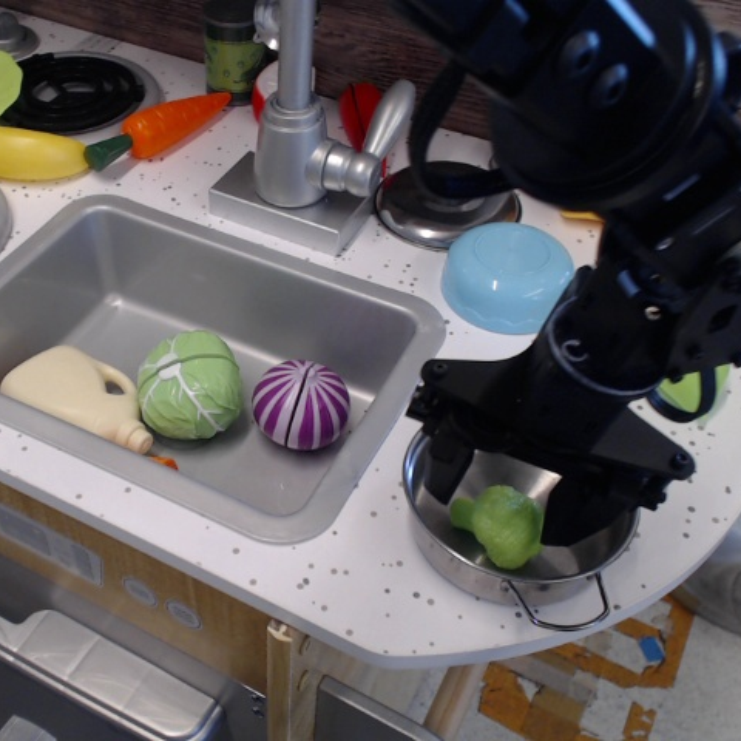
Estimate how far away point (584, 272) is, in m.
0.325
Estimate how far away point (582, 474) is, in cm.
35.5
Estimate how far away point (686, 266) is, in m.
0.236
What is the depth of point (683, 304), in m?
0.273
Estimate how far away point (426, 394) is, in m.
0.354
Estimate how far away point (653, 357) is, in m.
0.289
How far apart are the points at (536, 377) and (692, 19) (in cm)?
16.4
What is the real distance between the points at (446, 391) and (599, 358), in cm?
6.2
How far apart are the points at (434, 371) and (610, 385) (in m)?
0.069
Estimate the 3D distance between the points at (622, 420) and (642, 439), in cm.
1.0
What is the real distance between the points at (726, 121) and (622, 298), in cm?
8.3
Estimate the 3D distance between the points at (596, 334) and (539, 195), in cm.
10.8
